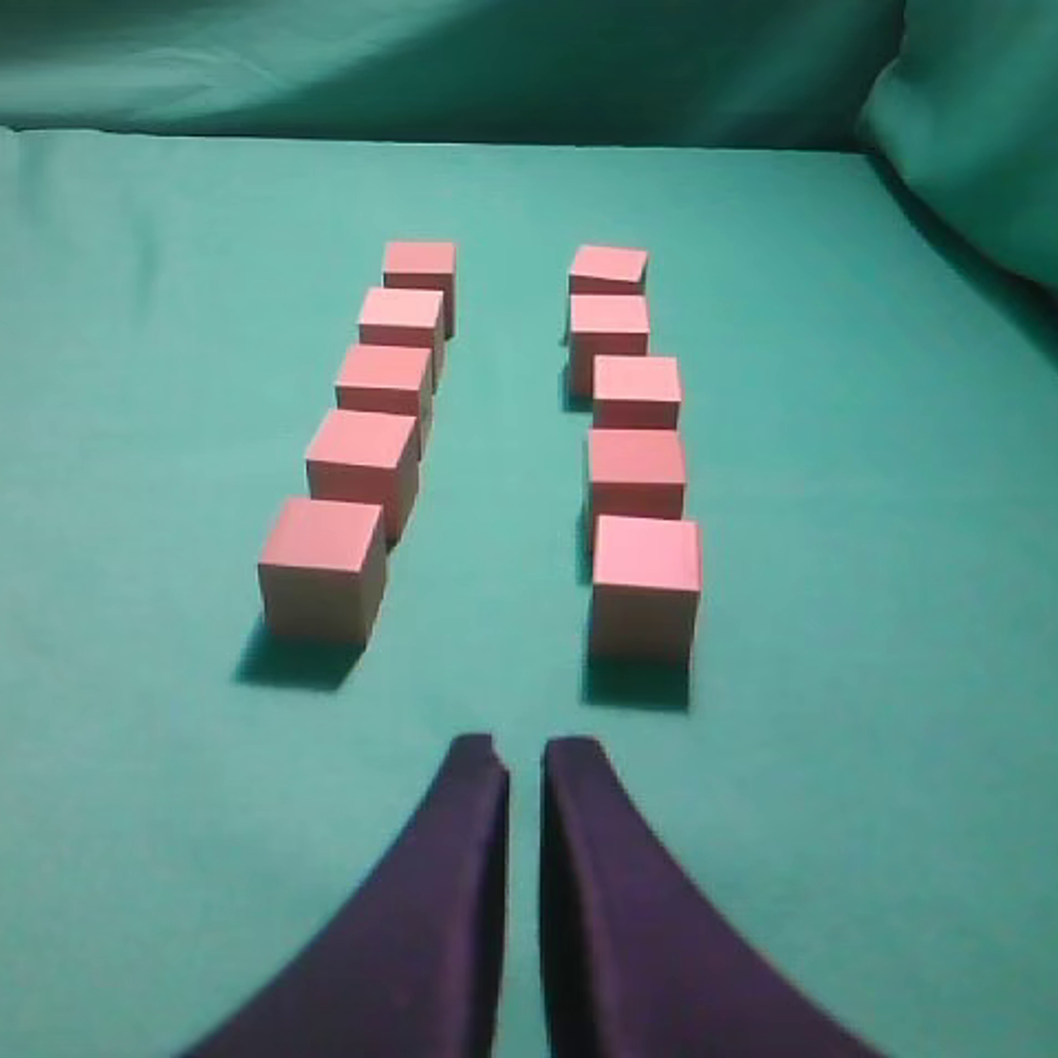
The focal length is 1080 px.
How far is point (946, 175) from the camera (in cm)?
53.8
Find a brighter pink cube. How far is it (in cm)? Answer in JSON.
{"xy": [397, 318], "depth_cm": 41.7}
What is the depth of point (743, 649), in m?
0.310
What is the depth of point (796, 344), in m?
0.453
